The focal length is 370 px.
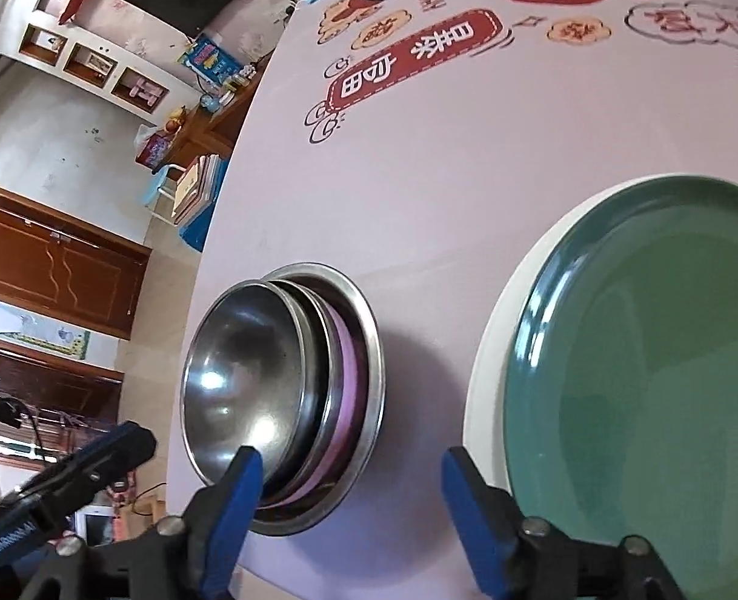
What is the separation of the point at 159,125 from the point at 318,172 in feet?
9.040

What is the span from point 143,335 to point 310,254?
288.4 centimetres

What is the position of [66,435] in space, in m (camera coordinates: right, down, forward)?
(-2.963, 1.197, 2.549)

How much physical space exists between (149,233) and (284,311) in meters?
3.746

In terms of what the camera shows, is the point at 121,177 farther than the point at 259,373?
Yes

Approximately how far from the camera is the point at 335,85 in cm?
38.7

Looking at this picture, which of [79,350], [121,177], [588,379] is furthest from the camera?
[121,177]

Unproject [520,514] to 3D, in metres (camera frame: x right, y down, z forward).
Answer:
(0.037, 0.049, 0.072)

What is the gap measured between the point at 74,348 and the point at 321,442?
3.237 meters

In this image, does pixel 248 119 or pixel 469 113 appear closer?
pixel 469 113

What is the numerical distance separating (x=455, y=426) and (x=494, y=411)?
34 mm

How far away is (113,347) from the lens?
2.666 metres

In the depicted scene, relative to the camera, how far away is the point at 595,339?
12.7 centimetres

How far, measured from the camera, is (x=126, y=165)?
3023 millimetres

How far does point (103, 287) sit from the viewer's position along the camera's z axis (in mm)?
2739

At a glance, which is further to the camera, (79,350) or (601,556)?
(79,350)

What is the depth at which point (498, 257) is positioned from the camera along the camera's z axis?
0.196 meters

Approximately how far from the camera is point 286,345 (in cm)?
17.0

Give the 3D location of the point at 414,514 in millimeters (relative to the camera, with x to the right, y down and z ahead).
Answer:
(25, 111, 169)

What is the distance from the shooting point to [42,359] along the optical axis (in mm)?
2039

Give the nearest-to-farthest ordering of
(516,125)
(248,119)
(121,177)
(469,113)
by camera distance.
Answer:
(516,125) < (469,113) < (248,119) < (121,177)

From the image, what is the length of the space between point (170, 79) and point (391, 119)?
8.413ft

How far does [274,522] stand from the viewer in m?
0.155
